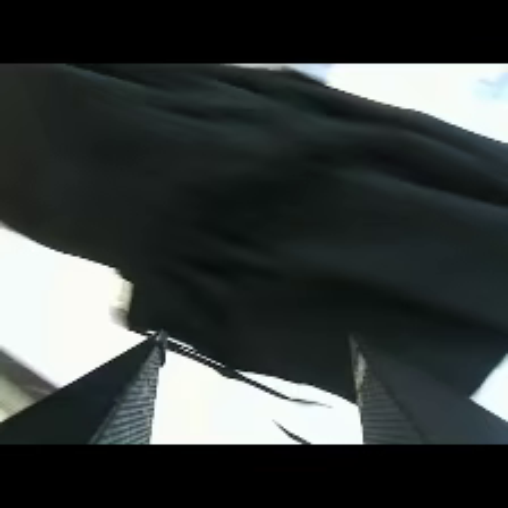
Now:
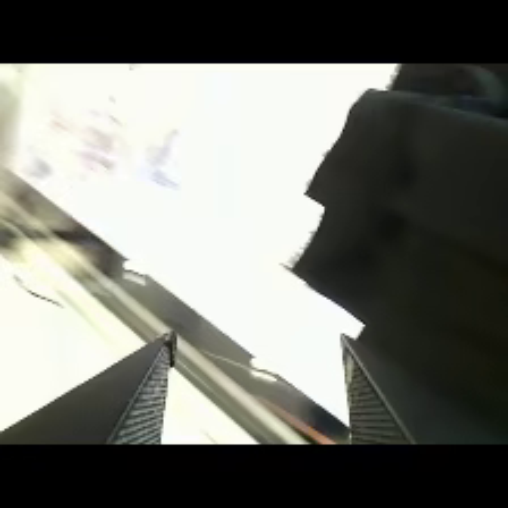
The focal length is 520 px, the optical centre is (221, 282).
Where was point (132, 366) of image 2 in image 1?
on the gripper
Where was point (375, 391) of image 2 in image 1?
on the gripper
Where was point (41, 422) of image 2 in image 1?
on the gripper
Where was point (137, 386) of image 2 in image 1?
on the gripper
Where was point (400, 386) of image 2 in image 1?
on the gripper
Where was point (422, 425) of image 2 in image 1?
on the gripper
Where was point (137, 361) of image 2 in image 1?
on the gripper
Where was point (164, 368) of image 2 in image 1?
on the gripper
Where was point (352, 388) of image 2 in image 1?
on the gripper
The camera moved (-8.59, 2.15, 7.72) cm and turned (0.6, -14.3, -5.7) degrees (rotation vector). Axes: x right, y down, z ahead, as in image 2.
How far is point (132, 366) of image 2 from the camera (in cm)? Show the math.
Same point in image 1: it moves with the camera, so can't triangulate
Estimated depth ≈ 13.9 cm
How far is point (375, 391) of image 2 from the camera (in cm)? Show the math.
Same point in image 1: it moves with the camera, so can't triangulate
Estimated depth ≈ 13.3 cm
